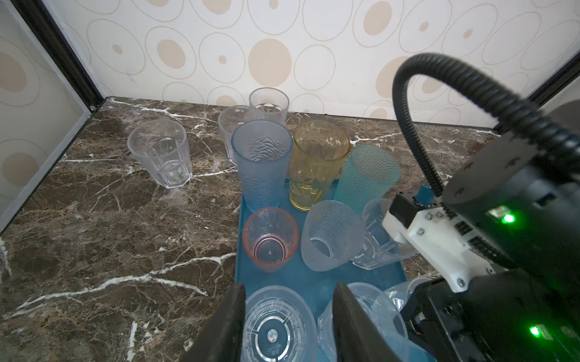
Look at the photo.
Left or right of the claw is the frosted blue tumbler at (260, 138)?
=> Left
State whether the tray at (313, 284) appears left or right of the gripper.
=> Right
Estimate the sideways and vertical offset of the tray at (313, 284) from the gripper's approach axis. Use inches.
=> 1.6 in to the right; 7.3 in down
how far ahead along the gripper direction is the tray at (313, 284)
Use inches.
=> 5.9 in
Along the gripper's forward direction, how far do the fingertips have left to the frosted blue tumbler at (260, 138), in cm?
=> 24.1 cm
